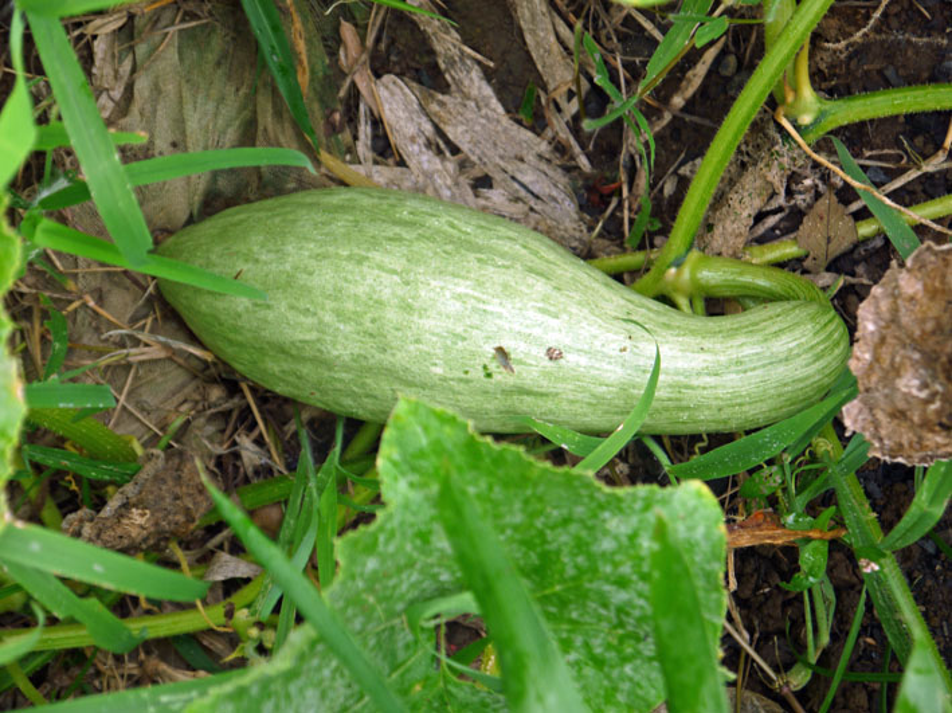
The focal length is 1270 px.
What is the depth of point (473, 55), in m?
0.641
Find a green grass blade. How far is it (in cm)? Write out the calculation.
Pixel: (181, 169)
Opposite edges: (39, 202), (302, 153)
Apparent size = sqrt((302 - 39)^2 + (202 - 153)^2) = 268 px
Physical size ≈ 10.2 cm
Depth = focal length * physical size / apparent size = 1270 * 10.2 / 268 = 48.3 cm
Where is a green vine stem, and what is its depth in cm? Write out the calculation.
Pixel: (735, 281)
Opposite edges: (665, 274), (825, 296)
Apparent size = sqrt((825 - 665)^2 + (296 - 274)^2) = 162 px
Physical size ≈ 7.7 cm
Depth = focal length * physical size / apparent size = 1270 * 7.7 / 162 = 60.4 cm
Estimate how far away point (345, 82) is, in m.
0.629
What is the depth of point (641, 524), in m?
0.434
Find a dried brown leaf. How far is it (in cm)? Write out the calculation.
Pixel: (826, 232)
Opposite edges: (814, 271), (835, 196)
Apparent size = sqrt((835 - 814)^2 + (271 - 196)^2) = 78 px
Physical size ≈ 3.9 cm
Depth = focal length * physical size / apparent size = 1270 * 3.9 / 78 = 63.5 cm
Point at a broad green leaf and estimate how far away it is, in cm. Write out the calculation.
Pixel: (91, 141)
Opposite edges: (38, 12), (140, 262)
Apparent size = sqrt((140 - 38)^2 + (262 - 12)^2) = 270 px
Physical size ≈ 9.8 cm
Depth = focal length * physical size / apparent size = 1270 * 9.8 / 270 = 46.1 cm
